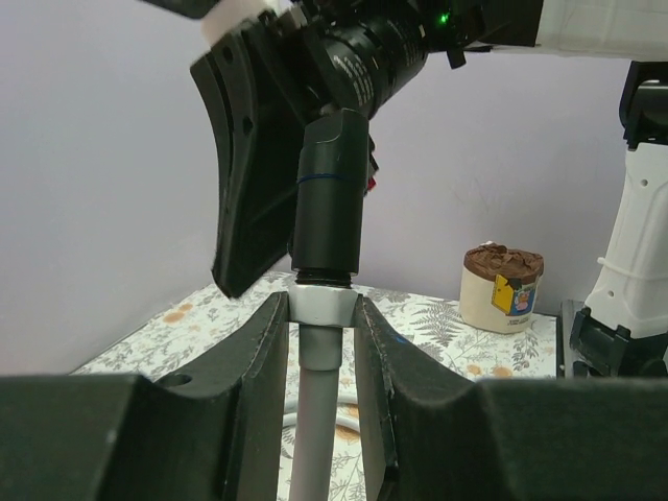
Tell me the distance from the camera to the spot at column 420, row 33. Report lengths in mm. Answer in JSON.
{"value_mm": 259}

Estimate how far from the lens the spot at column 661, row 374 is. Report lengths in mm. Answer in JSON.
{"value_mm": 431}

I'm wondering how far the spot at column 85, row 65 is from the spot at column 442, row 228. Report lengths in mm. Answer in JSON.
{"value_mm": 684}

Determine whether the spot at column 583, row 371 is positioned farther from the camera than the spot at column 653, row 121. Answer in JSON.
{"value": true}

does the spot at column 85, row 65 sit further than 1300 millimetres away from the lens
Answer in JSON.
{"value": false}

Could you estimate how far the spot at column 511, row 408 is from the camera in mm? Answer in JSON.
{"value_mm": 33}

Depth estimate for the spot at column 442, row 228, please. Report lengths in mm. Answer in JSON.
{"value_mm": 803}

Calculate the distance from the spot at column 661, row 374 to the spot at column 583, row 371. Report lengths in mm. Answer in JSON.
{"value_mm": 123}

